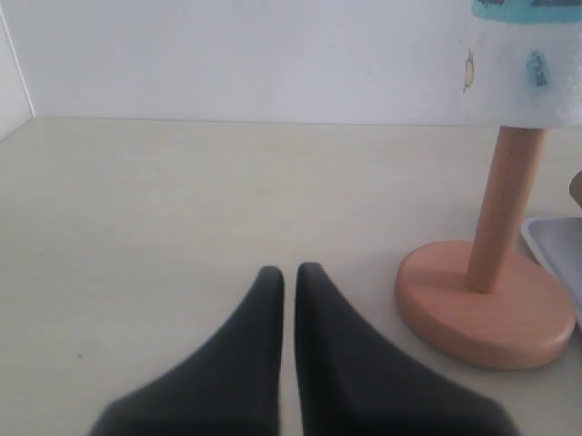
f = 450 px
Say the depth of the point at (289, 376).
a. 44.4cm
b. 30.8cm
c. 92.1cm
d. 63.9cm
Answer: b
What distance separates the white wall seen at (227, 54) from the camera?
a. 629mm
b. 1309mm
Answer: a
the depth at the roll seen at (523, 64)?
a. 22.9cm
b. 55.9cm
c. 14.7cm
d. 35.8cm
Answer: a
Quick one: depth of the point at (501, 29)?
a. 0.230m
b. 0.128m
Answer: a
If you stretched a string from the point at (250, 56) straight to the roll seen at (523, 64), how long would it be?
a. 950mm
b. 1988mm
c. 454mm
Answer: c
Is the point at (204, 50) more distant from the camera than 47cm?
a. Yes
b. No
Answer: a
